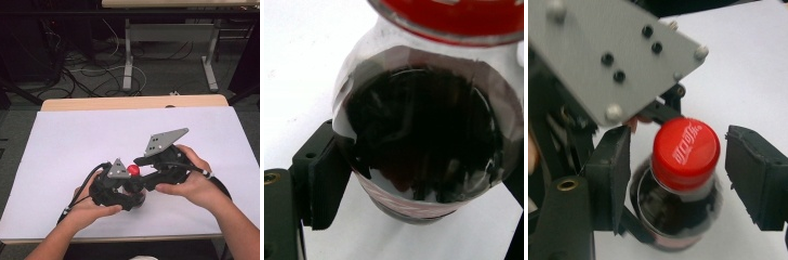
1. How far off is pixel x=494, y=156 from the dark cola bottle at x=431, y=134? (in mm) Use a full sentence.
The vector from the dark cola bottle at x=431, y=134 to pixel x=494, y=156 has a length of 22 mm.
2. What is the true 3D distance from pixel x=396, y=70 to pixel x=328, y=101? (in mm) Use a full sentence.
A straight line from pixel x=396, y=70 to pixel x=328, y=101 would be 185 mm long.
3. Tell me if pixel x=328, y=101 is nearer to the camera than 560 mm.
Yep
4. does the camera sit more than 100 mm from the dark cola bottle at x=431, y=134
Nope
5. Is it the case that pixel x=396, y=70 is closer to the camera than pixel x=372, y=204?
Yep
6. Could you check which is nearer to the camera, pixel x=426, y=68 or pixel x=264, y=74? Use a full sentence.
Of pixel x=426, y=68 and pixel x=264, y=74, nearest the camera position is pixel x=426, y=68.
7. Camera distance of pixel x=384, y=120? (in mm) Tell me briefly.
In camera coordinates, pixel x=384, y=120 has a depth of 69 mm.
